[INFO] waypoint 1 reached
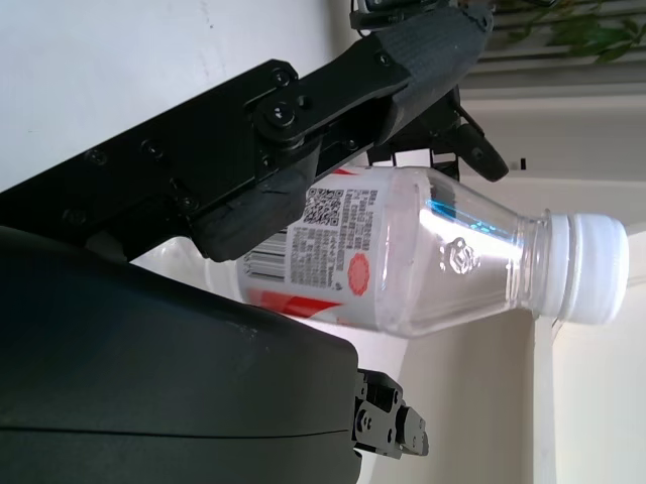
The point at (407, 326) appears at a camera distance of 11.5 centimetres.
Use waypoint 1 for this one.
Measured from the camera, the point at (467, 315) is 11.4 centimetres away.
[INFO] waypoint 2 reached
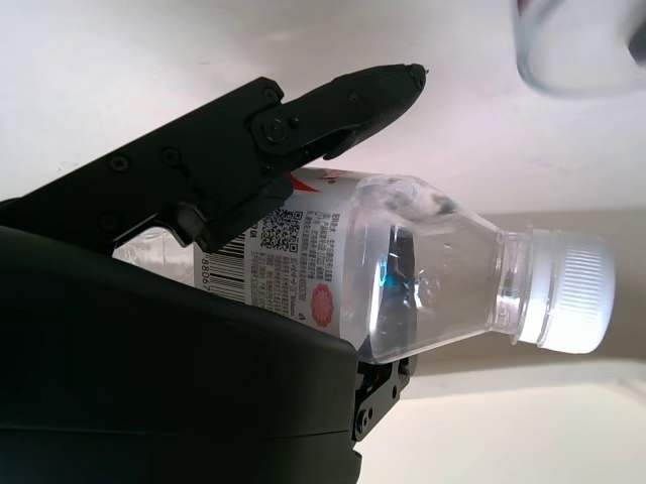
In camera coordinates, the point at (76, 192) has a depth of 6.7 centimetres.
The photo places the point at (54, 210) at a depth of 6.5 centimetres.
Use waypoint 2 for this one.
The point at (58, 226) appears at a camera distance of 6.5 centimetres.
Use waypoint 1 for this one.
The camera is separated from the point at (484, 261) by 10.9 centimetres.
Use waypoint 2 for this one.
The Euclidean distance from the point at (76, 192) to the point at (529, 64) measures 28.5 centimetres.
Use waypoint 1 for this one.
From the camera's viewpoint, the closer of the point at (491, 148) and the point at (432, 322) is the point at (432, 322).
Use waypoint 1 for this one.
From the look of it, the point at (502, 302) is 11.1 centimetres from the camera.
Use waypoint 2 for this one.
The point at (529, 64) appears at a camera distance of 26.3 centimetres.
